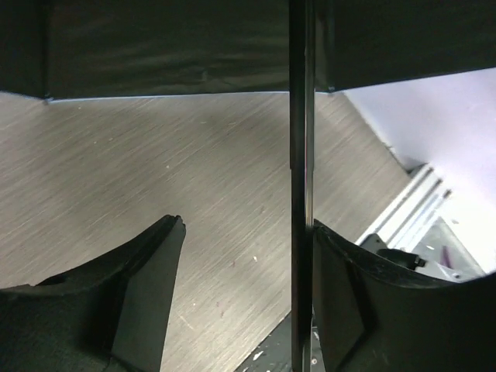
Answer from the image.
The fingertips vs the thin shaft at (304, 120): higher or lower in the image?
lower

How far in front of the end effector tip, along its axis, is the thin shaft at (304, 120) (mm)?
~15 millimeters

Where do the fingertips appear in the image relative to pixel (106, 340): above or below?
above

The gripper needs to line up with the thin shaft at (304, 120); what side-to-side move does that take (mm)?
25 millimeters right

